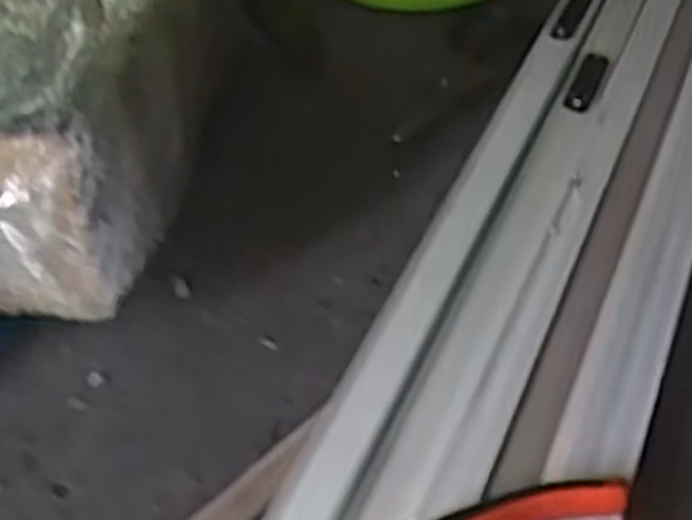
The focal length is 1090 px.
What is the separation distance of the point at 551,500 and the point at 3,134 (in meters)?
0.308

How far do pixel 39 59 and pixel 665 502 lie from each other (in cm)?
39.9

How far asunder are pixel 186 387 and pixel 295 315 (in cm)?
8.0

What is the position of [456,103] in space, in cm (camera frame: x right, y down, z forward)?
(7.8, -11.1, 76.3)

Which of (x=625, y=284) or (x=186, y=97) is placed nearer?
(x=625, y=284)

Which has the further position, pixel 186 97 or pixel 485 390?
pixel 186 97

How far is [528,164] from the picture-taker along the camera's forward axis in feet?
2.256

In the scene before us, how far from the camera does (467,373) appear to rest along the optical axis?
588 millimetres

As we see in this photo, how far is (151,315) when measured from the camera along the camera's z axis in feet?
2.039

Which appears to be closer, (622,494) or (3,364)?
(622,494)

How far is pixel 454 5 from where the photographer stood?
0.896 metres

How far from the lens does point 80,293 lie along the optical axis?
571 mm

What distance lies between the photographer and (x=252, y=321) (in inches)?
24.36

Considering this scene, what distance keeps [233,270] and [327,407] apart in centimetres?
12.5

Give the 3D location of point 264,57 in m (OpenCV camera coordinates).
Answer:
(-0.057, -0.144, 0.769)

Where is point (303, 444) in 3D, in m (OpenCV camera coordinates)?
(-0.021, 0.090, 0.544)

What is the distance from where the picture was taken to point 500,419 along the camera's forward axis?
57.6 cm

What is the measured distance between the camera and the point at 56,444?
556 millimetres

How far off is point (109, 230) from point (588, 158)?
30.7 centimetres

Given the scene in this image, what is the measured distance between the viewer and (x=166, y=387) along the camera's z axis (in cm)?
57.6

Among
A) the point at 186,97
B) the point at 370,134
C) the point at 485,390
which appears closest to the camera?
the point at 485,390

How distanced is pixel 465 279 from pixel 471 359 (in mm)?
49

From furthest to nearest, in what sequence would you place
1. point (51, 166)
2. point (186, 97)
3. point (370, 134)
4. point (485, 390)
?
1. point (370, 134)
2. point (186, 97)
3. point (485, 390)
4. point (51, 166)
